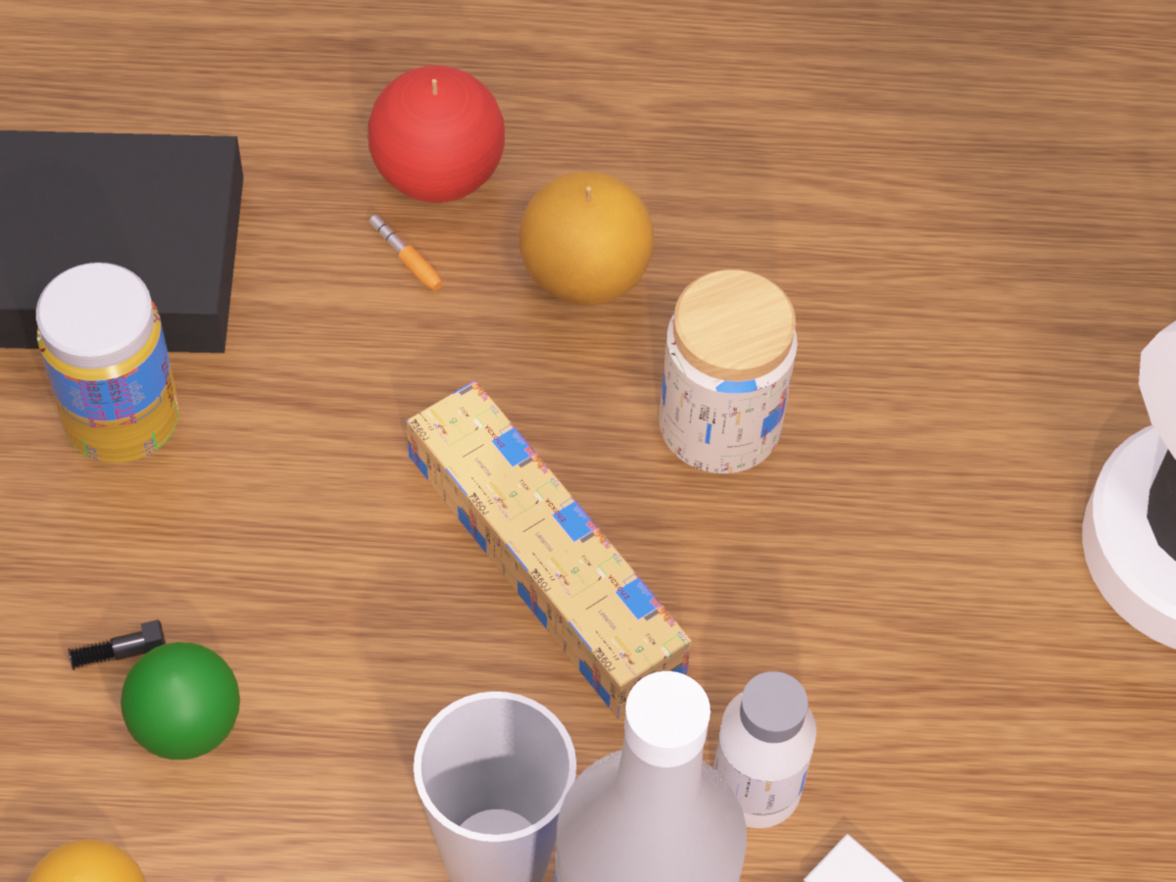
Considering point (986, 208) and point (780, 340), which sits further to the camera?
point (986, 208)

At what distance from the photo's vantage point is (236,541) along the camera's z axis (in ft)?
4.045

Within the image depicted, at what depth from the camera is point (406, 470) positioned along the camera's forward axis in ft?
4.126

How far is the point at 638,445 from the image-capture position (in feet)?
4.166

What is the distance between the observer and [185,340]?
1282 millimetres

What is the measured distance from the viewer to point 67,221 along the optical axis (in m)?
1.288

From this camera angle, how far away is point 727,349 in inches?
46.42

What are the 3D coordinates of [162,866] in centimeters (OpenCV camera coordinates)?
(-20.2, 20.2, 113.9)

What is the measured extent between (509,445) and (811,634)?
181 millimetres

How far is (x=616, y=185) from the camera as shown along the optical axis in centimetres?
128.2

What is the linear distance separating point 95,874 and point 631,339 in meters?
0.418

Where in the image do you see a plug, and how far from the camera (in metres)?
(408, 255), 1.319 metres

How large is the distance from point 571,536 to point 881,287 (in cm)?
25.3

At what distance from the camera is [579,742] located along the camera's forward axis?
3.868 ft

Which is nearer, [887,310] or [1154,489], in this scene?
[1154,489]

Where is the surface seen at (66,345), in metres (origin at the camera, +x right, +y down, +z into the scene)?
(-0.254, -0.047, 1.168)

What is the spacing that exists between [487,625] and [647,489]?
4.54 inches

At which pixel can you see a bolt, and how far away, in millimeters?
(120, 646), 1183 millimeters

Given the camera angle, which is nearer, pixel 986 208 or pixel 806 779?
pixel 806 779
